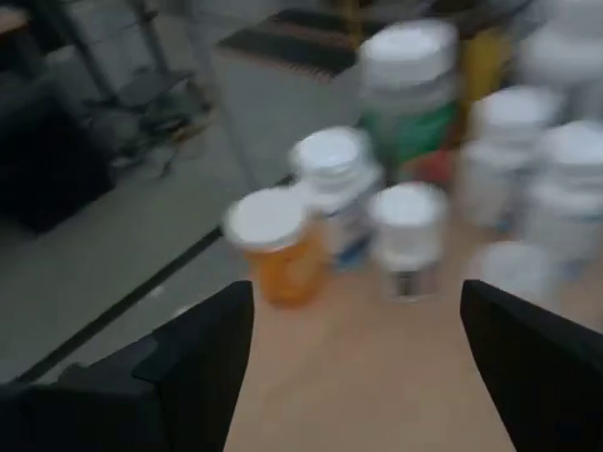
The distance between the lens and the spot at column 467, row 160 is 0.24 meters.
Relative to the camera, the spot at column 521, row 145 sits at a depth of 0.22 meters.
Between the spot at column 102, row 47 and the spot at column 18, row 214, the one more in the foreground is the spot at column 18, row 214.
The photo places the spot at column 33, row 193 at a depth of 2.06 meters.
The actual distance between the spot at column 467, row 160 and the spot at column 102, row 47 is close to 3.99 meters.
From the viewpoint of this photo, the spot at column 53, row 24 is 2.53 meters away.
